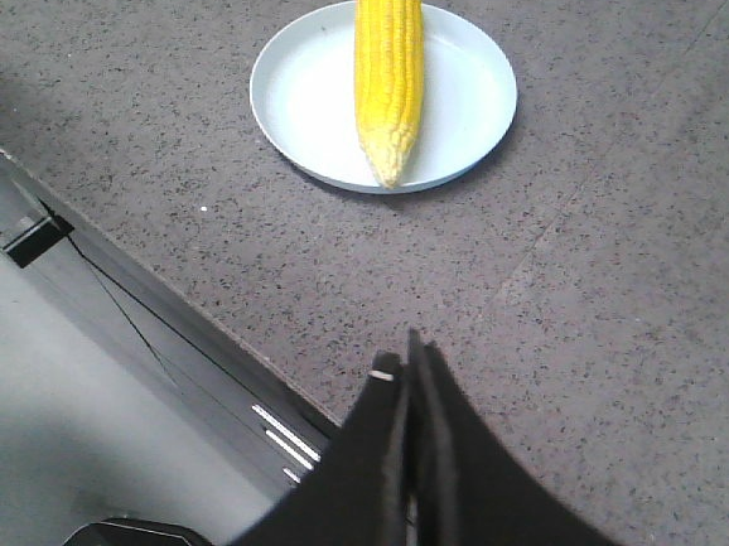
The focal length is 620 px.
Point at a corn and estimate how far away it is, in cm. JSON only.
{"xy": [387, 78], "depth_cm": 39.1}
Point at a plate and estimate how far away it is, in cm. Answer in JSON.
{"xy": [300, 82], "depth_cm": 45.1}
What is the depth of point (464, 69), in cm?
46.3
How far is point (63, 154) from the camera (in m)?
0.410
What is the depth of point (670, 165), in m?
0.424
